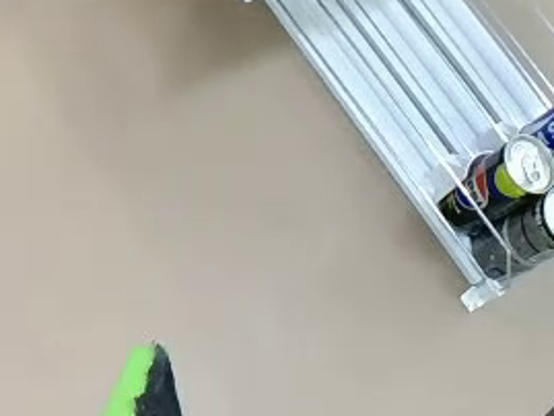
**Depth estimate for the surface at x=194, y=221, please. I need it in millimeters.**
About 611 millimeters from the camera.

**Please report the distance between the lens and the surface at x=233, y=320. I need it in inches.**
Maybe 23.3 inches.

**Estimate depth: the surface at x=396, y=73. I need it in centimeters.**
Looks like 72.2 centimeters.

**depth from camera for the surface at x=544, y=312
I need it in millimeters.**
Its depth is about 688 millimeters.

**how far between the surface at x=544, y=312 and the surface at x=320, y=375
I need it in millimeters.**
About 243 millimeters, straight-line.

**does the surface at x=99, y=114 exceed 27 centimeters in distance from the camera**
Yes

